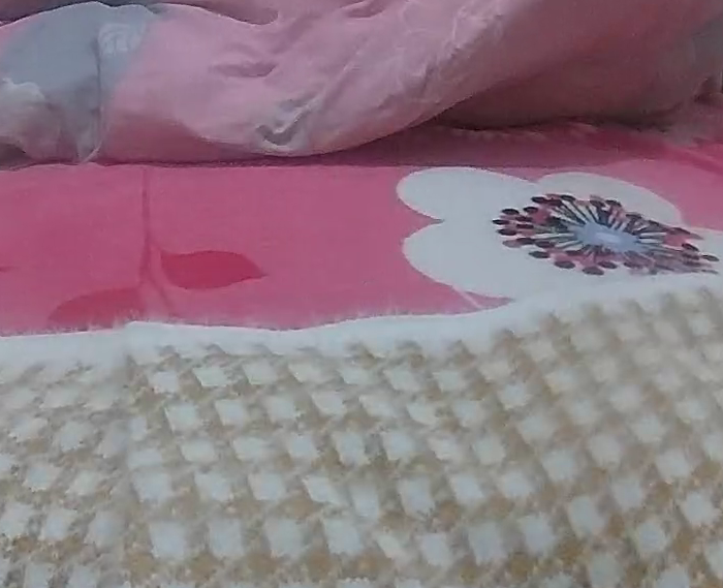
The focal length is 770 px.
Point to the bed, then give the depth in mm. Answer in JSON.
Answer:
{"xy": [176, 241], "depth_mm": 404}

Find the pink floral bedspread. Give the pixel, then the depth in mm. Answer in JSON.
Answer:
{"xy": [93, 241], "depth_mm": 402}

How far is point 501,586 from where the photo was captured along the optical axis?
0.14m

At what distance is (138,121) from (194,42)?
8.7cm

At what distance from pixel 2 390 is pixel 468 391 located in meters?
0.12

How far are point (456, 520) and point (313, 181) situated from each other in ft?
1.20

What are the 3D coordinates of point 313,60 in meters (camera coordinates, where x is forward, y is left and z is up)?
(0.544, 0.032, 0.172)

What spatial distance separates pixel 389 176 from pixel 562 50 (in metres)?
0.18

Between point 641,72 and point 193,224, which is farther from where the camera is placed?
point 641,72

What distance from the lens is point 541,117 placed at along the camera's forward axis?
0.62 meters

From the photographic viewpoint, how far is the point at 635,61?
1.979ft

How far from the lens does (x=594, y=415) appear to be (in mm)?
174

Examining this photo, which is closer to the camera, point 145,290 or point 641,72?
point 145,290

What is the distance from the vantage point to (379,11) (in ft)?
1.83

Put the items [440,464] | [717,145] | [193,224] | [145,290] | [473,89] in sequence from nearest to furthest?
1. [440,464]
2. [145,290]
3. [193,224]
4. [473,89]
5. [717,145]

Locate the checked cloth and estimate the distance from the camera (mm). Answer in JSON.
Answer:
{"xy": [279, 468], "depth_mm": 160}

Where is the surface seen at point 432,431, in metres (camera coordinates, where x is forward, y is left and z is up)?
(0.173, -0.016, -0.031)

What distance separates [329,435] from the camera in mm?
171

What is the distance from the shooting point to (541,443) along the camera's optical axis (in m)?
0.17

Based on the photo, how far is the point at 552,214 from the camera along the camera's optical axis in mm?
467
